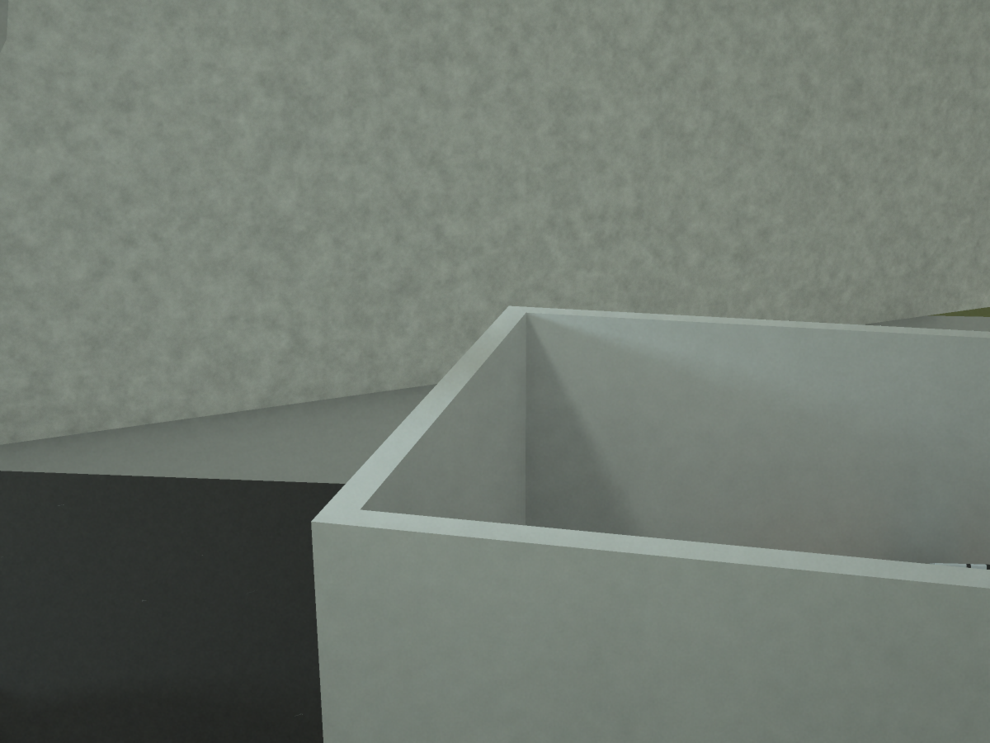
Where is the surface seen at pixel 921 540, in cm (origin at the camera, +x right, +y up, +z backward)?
(23.2, -9.2, -64.8)

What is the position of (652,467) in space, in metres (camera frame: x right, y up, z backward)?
(0.089, -0.054, -0.672)

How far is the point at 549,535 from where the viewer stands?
15.24 inches

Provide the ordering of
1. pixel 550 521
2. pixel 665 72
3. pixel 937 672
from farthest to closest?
pixel 665 72
pixel 550 521
pixel 937 672

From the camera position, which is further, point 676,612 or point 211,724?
point 211,724

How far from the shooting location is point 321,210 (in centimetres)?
391.8

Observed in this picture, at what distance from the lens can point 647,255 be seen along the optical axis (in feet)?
14.70

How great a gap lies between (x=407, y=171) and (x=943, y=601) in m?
3.75

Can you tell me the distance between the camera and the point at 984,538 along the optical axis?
0.64 meters

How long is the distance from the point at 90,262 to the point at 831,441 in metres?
3.36

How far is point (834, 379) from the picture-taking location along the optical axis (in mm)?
633

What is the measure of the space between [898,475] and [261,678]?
38.6 centimetres

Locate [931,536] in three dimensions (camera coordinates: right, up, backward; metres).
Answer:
(0.237, -0.089, -0.646)

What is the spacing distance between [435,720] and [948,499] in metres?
0.35

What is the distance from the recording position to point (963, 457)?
0.63m

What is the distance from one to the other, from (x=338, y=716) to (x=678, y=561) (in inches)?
5.39

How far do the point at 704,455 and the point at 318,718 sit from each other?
0.26 m

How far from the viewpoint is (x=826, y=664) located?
0.37 metres

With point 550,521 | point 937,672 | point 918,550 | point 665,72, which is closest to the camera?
point 937,672

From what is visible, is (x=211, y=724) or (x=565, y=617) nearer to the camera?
(x=565, y=617)

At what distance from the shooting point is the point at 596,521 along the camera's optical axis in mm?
690

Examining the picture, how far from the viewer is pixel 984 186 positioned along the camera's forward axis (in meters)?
5.08
